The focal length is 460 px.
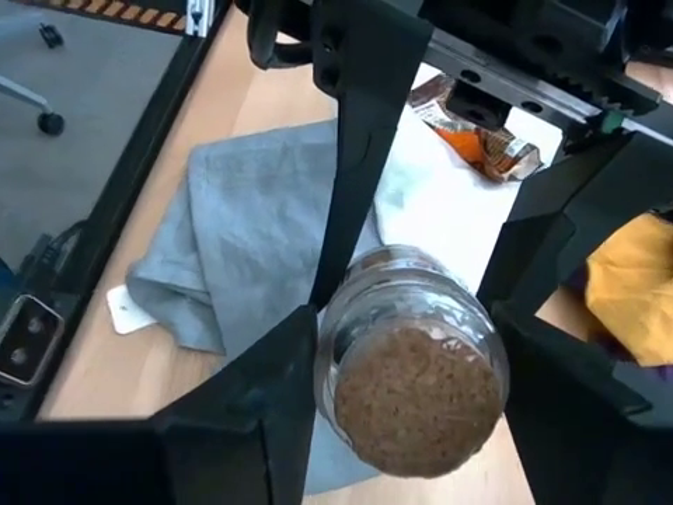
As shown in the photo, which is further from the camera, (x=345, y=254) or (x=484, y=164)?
(x=484, y=164)

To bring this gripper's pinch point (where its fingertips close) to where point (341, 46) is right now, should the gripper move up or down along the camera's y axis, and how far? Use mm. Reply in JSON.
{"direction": "up", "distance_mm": 70}

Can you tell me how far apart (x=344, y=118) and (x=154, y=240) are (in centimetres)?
23.1

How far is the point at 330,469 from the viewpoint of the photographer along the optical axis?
10.36 inches

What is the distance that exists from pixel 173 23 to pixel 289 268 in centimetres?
162.3

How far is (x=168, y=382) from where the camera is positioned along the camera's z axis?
11.37 inches

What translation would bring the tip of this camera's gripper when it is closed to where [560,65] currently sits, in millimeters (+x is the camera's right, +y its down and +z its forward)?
(45, -67, 8)

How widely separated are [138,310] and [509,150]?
0.296m

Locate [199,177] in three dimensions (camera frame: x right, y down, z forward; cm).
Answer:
(-10.0, -5.5, 33.8)

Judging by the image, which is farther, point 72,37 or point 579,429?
point 72,37

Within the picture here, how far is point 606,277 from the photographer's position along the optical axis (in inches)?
12.71

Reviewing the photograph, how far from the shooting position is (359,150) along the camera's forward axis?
0.383ft

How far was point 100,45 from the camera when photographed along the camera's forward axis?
4.961ft

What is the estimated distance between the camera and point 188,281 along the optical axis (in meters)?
0.297

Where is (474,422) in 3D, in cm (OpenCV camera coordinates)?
(2.5, 3.0, 7.9)

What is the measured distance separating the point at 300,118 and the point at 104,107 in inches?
48.56

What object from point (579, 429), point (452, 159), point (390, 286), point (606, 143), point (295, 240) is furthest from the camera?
point (452, 159)

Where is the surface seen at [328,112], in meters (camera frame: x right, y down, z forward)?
(-0.006, -0.125, 0.407)

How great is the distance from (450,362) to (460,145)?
32.7 centimetres

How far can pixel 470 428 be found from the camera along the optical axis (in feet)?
0.261

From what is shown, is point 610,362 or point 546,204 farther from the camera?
point 546,204

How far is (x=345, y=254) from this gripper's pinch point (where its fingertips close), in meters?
0.026

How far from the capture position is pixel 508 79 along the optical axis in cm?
12.7

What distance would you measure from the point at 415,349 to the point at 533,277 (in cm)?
6.0

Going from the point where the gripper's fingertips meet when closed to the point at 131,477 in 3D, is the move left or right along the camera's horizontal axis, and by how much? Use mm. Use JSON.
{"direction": "left", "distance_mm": 31}

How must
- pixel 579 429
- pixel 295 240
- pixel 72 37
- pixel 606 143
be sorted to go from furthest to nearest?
pixel 72 37 > pixel 295 240 > pixel 606 143 > pixel 579 429

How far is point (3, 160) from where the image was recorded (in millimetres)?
1267
